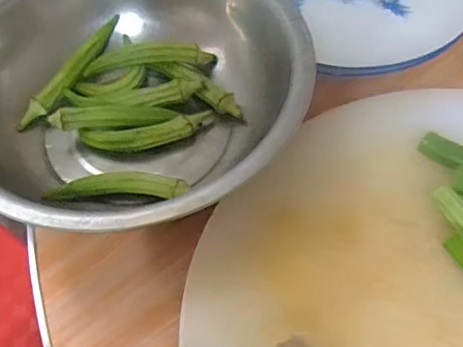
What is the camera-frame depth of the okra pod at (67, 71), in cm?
44.9
